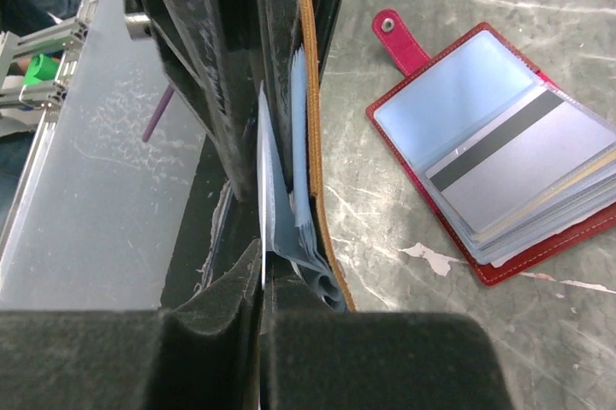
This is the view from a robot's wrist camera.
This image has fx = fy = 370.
Which thirds line would the red wallet at pixel 503,154 have to cross the centre of the frame to reach: right or left?
left
If the thin white credit card at pixel 261,196 and the red wallet at pixel 503,154 were swept rightward together in the camera's view, which of the thin white credit card at pixel 261,196 or the red wallet at pixel 503,154 would be at the back, liable to be bumped from behind?
the thin white credit card
